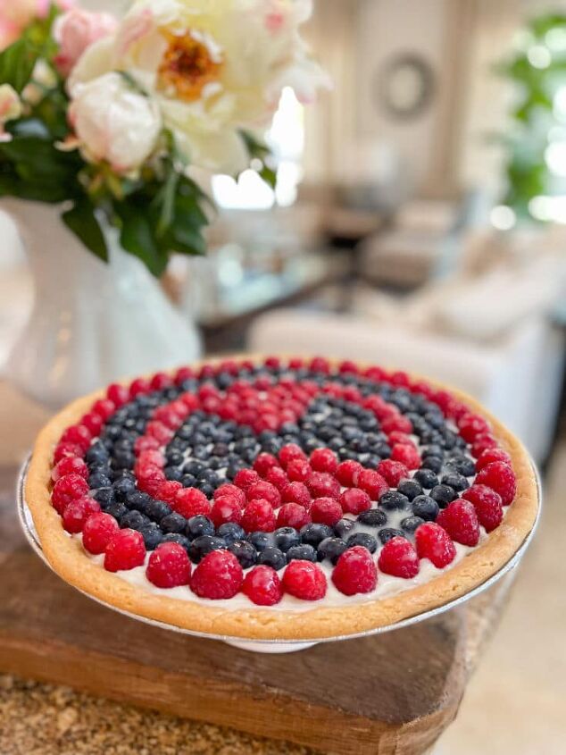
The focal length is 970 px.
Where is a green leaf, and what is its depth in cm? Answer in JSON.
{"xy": [140, 237], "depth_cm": 71.0}
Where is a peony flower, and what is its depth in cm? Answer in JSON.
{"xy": [115, 123], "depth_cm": 61.8}
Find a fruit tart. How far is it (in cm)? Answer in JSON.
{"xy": [278, 496], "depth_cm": 60.1}
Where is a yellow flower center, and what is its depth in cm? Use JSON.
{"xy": [187, 67], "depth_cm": 64.6}
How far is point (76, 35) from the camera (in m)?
0.68
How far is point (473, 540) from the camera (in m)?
0.57
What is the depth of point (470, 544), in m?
0.58
